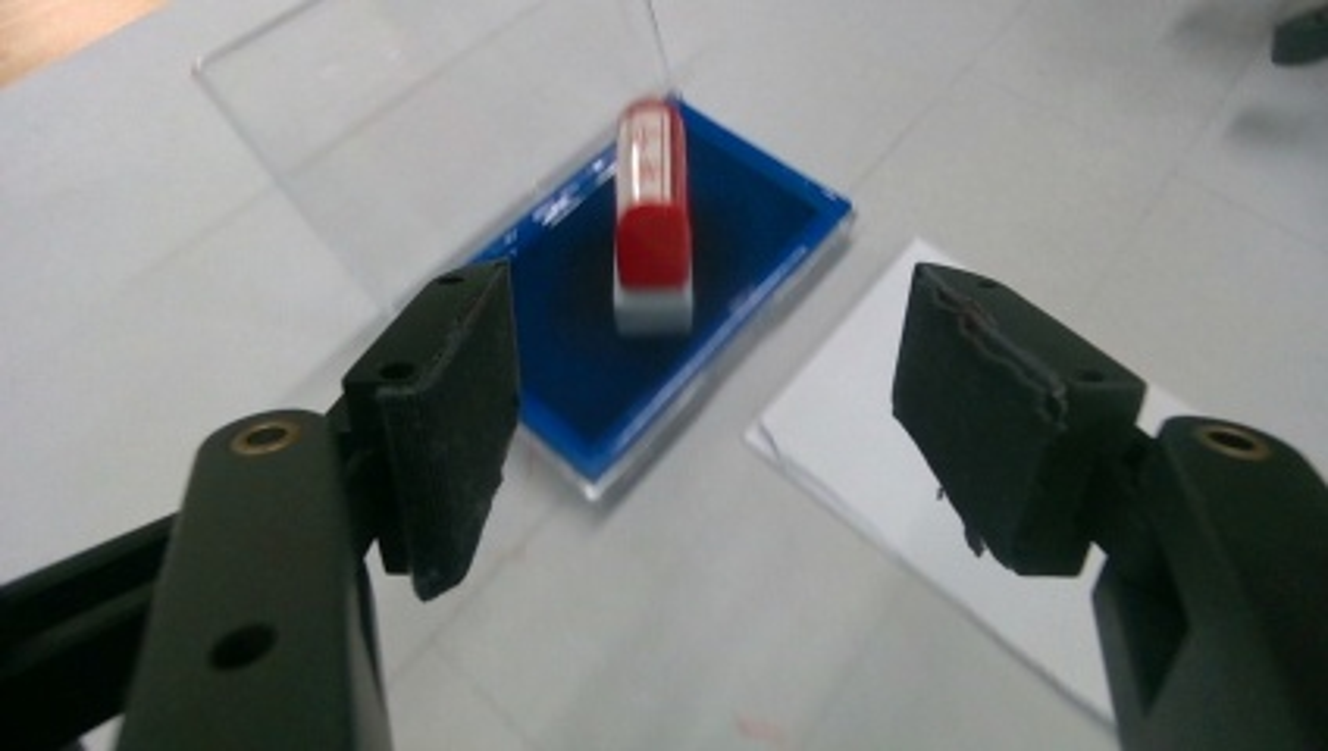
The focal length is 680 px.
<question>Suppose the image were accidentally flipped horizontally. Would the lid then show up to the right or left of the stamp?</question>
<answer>Right</answer>
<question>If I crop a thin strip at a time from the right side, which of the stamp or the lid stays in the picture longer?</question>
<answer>The lid</answer>
